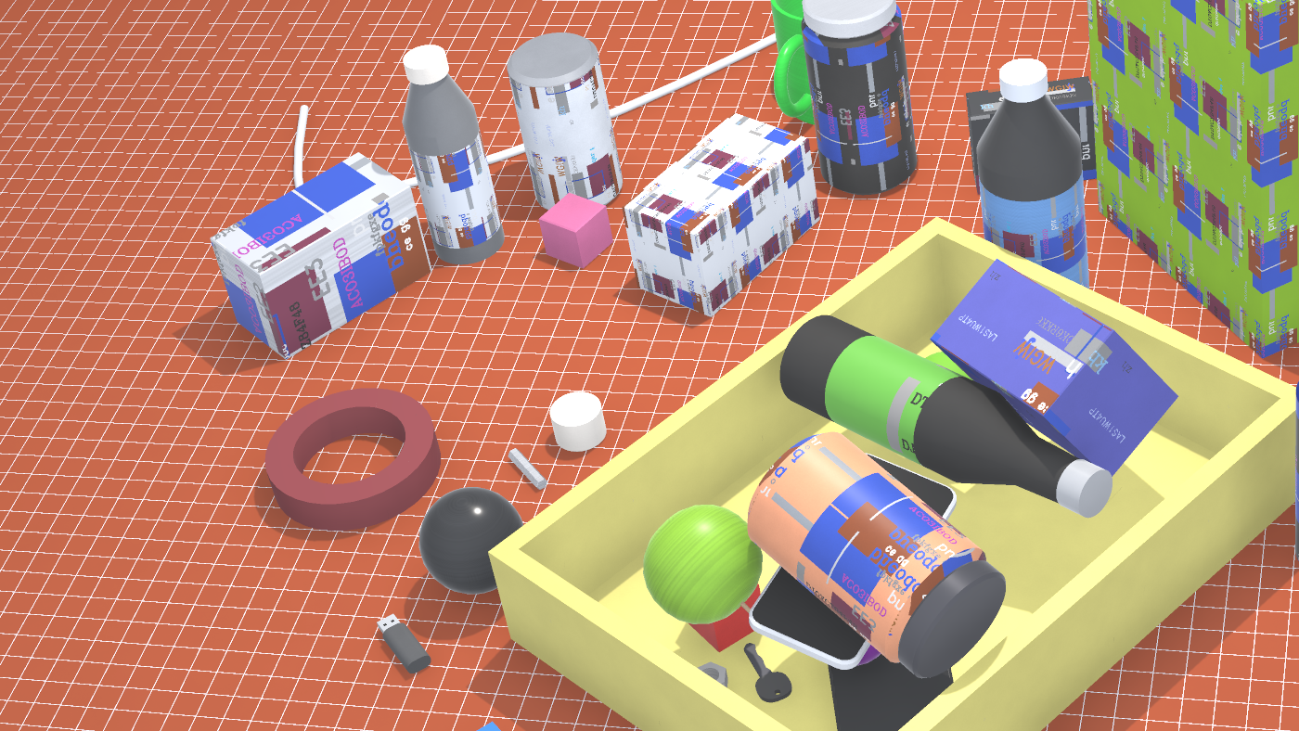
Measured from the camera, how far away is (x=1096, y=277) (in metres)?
1.829

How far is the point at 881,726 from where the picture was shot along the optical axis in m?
1.535

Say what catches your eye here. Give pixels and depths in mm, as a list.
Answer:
- box (322,254): 1874 mm
- can (565,119): 1914 mm

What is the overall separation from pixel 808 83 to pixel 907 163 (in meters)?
0.111

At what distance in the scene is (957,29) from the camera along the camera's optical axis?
82.04 inches

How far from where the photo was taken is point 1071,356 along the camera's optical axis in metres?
1.555

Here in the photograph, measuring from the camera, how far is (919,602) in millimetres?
1464

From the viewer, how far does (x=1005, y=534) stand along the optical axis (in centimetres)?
165.0

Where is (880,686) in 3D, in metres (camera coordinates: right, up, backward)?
(0.134, -0.186, -1.559)

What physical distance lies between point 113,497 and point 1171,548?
2.334 ft

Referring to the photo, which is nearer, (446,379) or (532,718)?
(532,718)

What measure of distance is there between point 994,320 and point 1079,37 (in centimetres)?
50.7

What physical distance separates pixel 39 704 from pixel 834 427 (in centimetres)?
53.4

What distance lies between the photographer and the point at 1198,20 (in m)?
1.643

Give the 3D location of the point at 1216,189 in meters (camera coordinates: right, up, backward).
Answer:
(0.361, 0.112, -1.707)

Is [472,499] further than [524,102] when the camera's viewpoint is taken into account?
No

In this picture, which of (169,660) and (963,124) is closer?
(169,660)

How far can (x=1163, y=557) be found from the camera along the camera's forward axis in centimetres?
154.8
